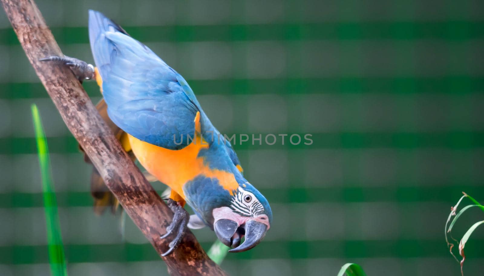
The distance between the lens and the spot at pixel (x=350, y=138) is 931 millimetres.
The z-distance from the camera to the blue-and-yellow macaw is 836 millimetres.
In this image, the depth of the spot at pixel (x=150, y=63) is roughly 878 millimetres.
The camera is separated from the spot at pixel (x=303, y=42) by 914 millimetres.
The distance between the camera and the spot at pixel (x=321, y=129) comes out to 946 millimetres.
distance from the blue-and-yellow macaw near (x=161, y=132) to the spot at pixel (x=303, y=42) is roughly 276 millimetres
